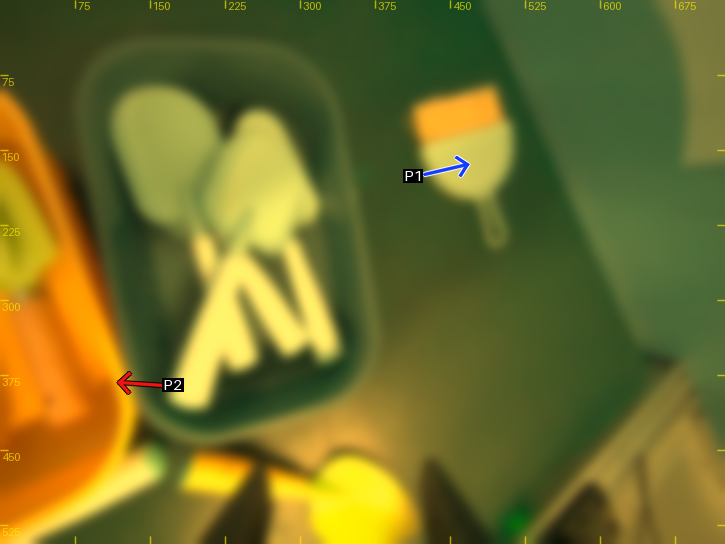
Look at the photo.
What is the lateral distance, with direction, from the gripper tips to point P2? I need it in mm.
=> Should be 127 mm to the left.
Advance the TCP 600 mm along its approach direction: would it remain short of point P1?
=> No
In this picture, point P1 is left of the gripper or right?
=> My answer: right.
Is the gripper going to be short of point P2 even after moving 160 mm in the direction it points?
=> No
